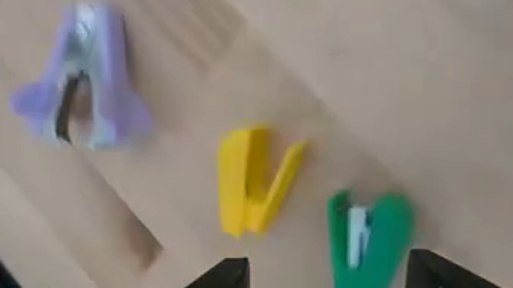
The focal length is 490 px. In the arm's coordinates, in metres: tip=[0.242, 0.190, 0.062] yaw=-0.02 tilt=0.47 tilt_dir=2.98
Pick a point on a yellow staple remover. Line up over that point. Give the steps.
Yellow staple remover: pixel (253, 183)
Going straight down, the gripper lands at: (386, 206)
Offset right in the picture ≈ -0.047 m
Offset up in the picture ≈ 0.001 m
Picture right, in the arm's axes = (cos(yaw), sin(yaw)) = (cos(-0.02), sin(-0.02)) = (1.000, -0.020)
Picture up, in the arm's axes = (-sin(yaw), cos(yaw)) = (0.020, 1.000)
Move = offset right × picture right + offset up × picture up = -0.047 × (1.000, -0.020) + 0.001 × (0.020, 1.000) = (-0.047, 0.002) m
New position = tip + move = (0.242, 0.190) + (-0.047, 0.002) = (0.195, 0.192) m
Distance to move = √((-0.047)² + 0.002²) = 0.047 m
Lined up already (within 0.02 m)? 0.047 ≥ 0.02, so no
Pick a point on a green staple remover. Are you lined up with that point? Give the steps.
Green staple remover: pixel (369, 252)
Going straight down, the gripper lands at: (386, 206)
Offset right in the picture ≈ -0.005 m
Offset up in the picture ≈ -0.015 m
Picture right, in the arm's axes = (cos(yaw), sin(yaw)) = (cos(-0.02), sin(-0.02)) = (1.000, -0.020)
Picture up, in the arm's axes = (-sin(yaw), cos(yaw)) = (0.020, 1.000)
Move = offset right × picture right + offset up × picture up = -0.005 × (1.000, -0.020) + (-0.015) × (0.020, 1.000) = (-0.005, -0.015) m
New position = tip + move = (0.242, 0.190) + (-0.005, -0.015) = (0.237, 0.175) m
Distance to move = √((-0.005)² + (-0.015)²) = 0.016 m
Lined up (within 0.02 m)? 0.016 < 0.02, so yes
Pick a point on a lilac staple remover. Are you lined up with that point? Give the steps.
Lilac staple remover: pixel (110, 64)
Going straight down, the gripper lands at: (386, 206)
Offset right in the picture ≈ -0.105 m
Offset up in the picture ≈ 0.040 m
Picture right, in the arm's axes = (cos(yaw), sin(yaw)) = (cos(-0.02), sin(-0.02)) = (1.000, -0.020)
Picture up, in the arm's axes = (-sin(yaw), cos(yaw)) = (0.020, 1.000)
Move = offset right × picture right + offset up × picture up = -0.105 × (1.000, -0.020) + 0.040 × (0.020, 1.000) = (-0.104, 0.042) m
New position = tip + move = (0.242, 0.190) + (-0.104, 0.042) = (0.138, 0.232) m
Distance to move = √((-0.104)² + 0.042²) = 0.112 m
Lined up (within 0.02 m)? 0.112 ≥ 0.02, so no
